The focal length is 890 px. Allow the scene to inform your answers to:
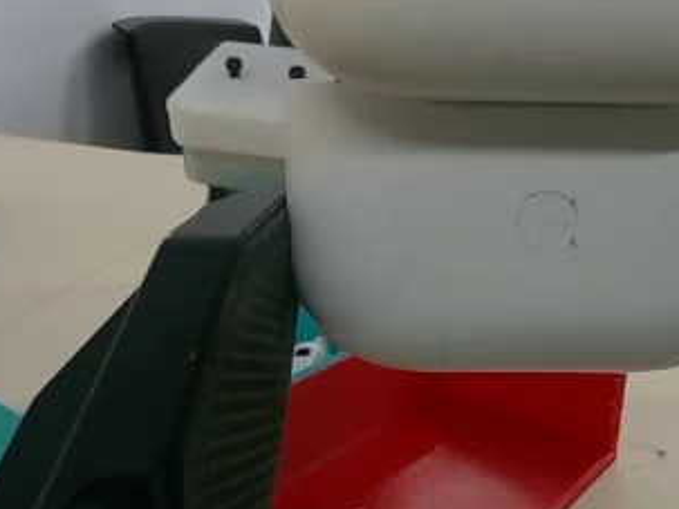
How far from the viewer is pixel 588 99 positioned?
0.079 meters

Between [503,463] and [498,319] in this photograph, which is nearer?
[498,319]

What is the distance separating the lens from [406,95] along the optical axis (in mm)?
82

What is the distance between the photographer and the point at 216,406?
0.235 feet

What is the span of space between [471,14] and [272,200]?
0.106 feet

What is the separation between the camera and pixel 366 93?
85 mm

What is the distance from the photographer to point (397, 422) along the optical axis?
350 mm

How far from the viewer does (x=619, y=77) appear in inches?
2.94

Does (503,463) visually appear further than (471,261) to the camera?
Yes

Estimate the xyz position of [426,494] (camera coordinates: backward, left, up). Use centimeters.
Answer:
(-30.6, -3.0, -8.0)

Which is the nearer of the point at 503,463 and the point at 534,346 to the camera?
the point at 534,346

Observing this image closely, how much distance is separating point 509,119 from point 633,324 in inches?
0.93

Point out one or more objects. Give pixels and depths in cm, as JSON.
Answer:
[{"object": "glossy white pebble-shaped case", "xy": [552, 144], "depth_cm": 8.4}]

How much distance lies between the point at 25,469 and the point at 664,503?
29.2cm

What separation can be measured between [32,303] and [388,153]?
423 mm

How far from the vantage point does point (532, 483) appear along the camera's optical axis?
12.31 inches

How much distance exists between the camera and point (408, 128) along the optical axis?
0.086 metres

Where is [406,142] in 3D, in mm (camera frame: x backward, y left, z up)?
(-86, -7, 11)
